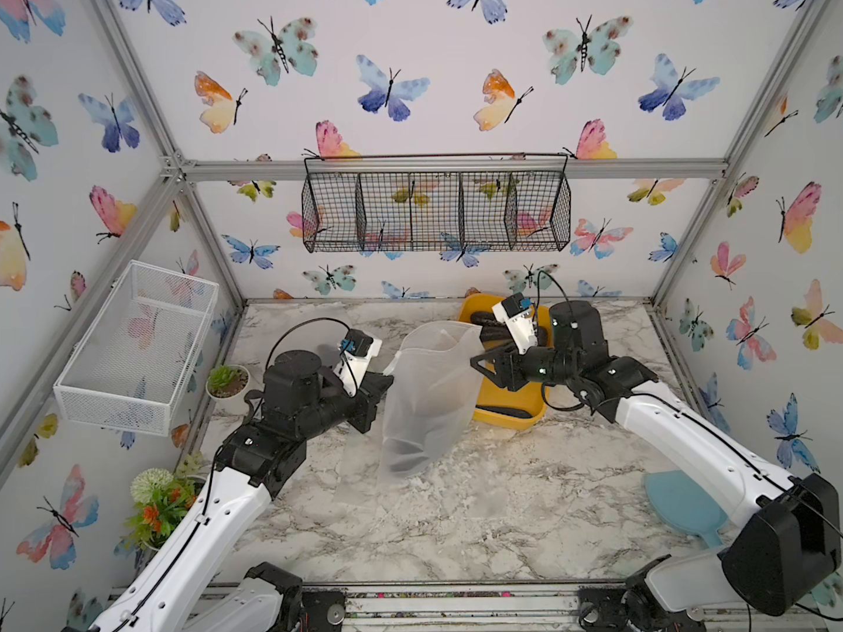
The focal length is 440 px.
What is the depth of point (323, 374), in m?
0.562
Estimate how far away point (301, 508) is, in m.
0.875
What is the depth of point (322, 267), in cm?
118.7
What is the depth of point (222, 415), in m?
1.008
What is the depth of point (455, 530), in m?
0.846
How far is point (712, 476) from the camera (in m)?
0.474
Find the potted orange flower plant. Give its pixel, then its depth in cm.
(160, 500), 69.7 cm
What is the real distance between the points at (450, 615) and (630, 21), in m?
1.080
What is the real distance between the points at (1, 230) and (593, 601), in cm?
106.5
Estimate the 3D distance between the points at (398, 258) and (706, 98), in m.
0.737
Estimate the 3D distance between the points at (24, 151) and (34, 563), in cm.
59.4
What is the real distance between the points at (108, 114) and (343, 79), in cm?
42.3
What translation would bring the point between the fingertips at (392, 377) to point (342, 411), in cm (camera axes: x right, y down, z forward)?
-6.3, 3.9, -10.1
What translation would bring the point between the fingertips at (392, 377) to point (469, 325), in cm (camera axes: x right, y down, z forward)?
13.4, -8.9, 8.5
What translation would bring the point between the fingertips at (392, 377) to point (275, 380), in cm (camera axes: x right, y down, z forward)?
-12.3, -1.3, -20.1
